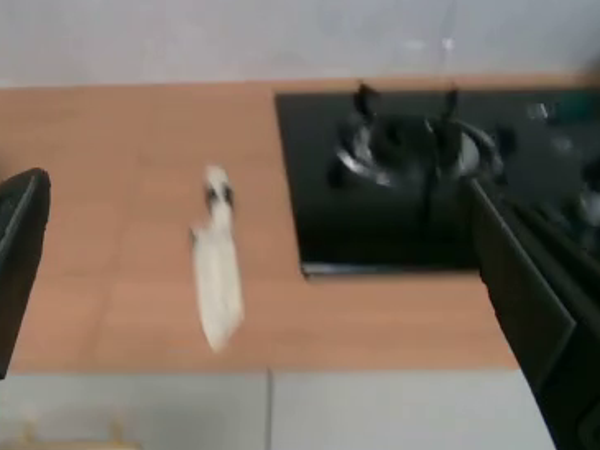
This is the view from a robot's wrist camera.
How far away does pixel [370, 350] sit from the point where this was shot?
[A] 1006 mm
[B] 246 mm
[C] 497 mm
C
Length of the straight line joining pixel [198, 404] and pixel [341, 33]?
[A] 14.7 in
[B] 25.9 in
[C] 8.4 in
B
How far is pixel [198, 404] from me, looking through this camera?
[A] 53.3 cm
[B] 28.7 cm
A
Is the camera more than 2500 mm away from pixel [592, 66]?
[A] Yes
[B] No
B
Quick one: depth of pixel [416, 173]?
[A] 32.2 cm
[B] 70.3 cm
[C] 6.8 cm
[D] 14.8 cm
B
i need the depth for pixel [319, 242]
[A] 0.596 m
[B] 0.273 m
A
